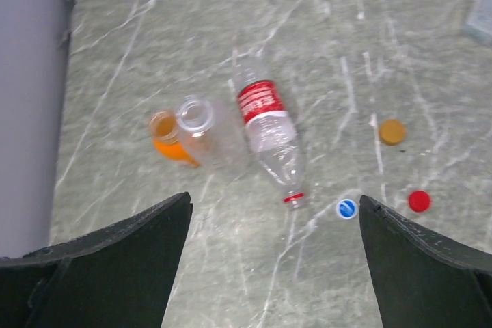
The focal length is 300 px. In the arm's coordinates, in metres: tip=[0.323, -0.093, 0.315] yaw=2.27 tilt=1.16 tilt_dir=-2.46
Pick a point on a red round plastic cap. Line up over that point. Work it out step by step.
Red round plastic cap: at (419, 199)
Spot straight below the gripper: (276, 231)
Error right in the picture ≈ 0.210 m
Error up in the picture ≈ 0.045 m
Picture right, in the arm's axes = (cos(yaw), sin(yaw)) = (cos(2.27), sin(2.27)) = (-0.644, 0.765)
Picture up, in the arm's axes = (-sin(yaw), cos(yaw)) = (-0.765, -0.644)
Move = error right · picture right + error up · picture up = 0.210 · (-0.644, 0.765) + 0.045 · (-0.765, -0.644) = (-0.170, 0.132) m
Target = tip + move = (0.323, -0.093) + (-0.170, 0.132) = (0.153, 0.039) m
Length of the move = √((-0.170)² + 0.132²) = 0.215 m
Lined up already (within 0.02 m)? 0.215 ≥ 0.02, so no
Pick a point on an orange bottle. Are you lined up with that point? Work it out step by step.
Orange bottle: at (163, 129)
Spot straight below the gripper: (276, 231)
Error right in the picture ≈ -0.143 m
Error up in the picture ≈ 0.118 m
Picture right, in the arm's axes = (cos(yaw), sin(yaw)) = (cos(2.27), sin(2.27)) = (-0.644, 0.765)
Picture up, in the arm's axes = (-sin(yaw), cos(yaw)) = (-0.765, -0.644)
Move = error right · picture right + error up · picture up = -0.143 · (-0.644, 0.765) + 0.118 · (-0.765, -0.644) = (0.002, -0.185) m
Target = tip + move = (0.323, -0.093) + (0.002, -0.185) = (0.325, -0.278) m
Length of the move = √(0.002² + (-0.185)²) = 0.185 m
Lined up (within 0.02 m)? 0.185 ≥ 0.02, so no
